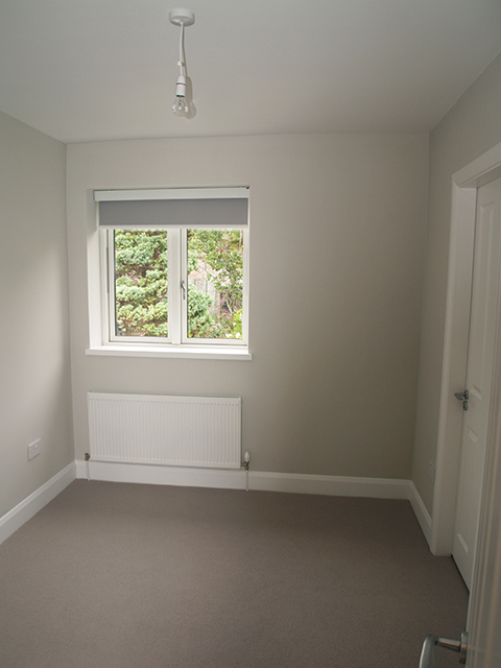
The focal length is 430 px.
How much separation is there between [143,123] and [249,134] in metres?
0.72

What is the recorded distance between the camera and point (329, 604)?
215 cm

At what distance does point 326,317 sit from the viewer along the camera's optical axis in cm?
311

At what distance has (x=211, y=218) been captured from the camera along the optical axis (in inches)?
127

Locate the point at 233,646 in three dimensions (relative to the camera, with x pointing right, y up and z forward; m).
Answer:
(-0.08, -1.39, 1.91)

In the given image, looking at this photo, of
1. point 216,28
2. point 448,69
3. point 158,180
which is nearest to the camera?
point 216,28

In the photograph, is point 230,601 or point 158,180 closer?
point 230,601

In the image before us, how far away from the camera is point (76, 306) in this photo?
3.35 m

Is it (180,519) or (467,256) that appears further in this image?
(180,519)

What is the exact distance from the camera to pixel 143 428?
3309 millimetres

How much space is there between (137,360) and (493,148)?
2.64 m

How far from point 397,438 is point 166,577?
5.98ft

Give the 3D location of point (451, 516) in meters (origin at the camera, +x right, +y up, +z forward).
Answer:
(1.17, -1.06, 2.51)

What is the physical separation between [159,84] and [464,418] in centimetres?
243

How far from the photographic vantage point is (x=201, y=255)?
343cm

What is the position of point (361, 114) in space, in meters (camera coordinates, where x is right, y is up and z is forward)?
(0.67, 1.32, 2.59)

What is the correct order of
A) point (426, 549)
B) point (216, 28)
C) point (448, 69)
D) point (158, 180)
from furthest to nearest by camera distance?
point (158, 180), point (426, 549), point (448, 69), point (216, 28)

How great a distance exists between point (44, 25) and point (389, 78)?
61.2 inches

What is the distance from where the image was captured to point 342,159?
9.77 feet

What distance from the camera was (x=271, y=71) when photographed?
2047 millimetres

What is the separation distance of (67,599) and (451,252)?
2735 mm

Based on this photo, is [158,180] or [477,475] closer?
[477,475]

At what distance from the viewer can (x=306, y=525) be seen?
9.33 feet
